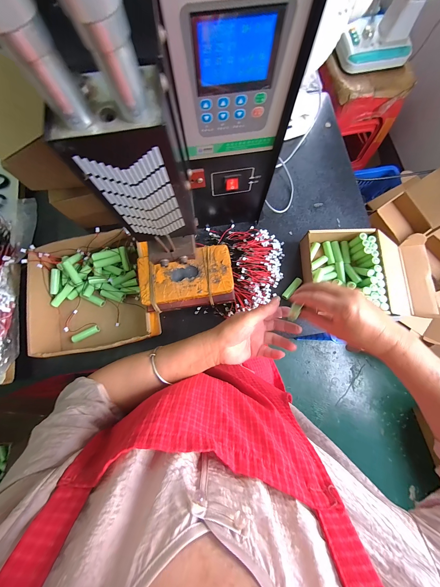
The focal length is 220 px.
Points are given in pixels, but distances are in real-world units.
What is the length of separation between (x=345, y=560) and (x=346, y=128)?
1.258 m

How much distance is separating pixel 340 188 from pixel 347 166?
0.069 m

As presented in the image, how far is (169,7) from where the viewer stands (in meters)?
0.152

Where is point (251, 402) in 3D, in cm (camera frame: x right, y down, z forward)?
(4.2, 14.1, 28.7)

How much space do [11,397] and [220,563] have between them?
790mm

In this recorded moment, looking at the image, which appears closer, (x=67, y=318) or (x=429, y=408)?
(x=429, y=408)

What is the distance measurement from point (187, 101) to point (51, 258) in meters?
0.395

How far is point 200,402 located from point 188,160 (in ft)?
1.000

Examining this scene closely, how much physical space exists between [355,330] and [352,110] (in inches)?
40.71

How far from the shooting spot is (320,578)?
5.68 inches

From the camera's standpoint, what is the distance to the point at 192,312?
43.9cm

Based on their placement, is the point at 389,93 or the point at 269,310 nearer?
the point at 269,310

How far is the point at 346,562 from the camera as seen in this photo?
156 mm

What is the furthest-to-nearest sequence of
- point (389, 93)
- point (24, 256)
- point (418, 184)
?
point (389, 93) → point (418, 184) → point (24, 256)

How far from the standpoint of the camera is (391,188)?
98.9cm

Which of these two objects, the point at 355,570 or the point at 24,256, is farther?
the point at 24,256

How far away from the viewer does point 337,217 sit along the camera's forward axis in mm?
483

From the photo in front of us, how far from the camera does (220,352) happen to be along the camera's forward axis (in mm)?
310

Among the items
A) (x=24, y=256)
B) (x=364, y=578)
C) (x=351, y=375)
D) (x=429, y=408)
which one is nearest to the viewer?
(x=364, y=578)

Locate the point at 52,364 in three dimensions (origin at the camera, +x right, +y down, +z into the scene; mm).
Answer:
(-517, 219, 689)

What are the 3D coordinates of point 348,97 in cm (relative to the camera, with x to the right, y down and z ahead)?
(49.0, -74.8, 81.7)

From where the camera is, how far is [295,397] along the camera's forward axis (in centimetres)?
112.0

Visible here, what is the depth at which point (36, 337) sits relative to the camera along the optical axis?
38.1 centimetres
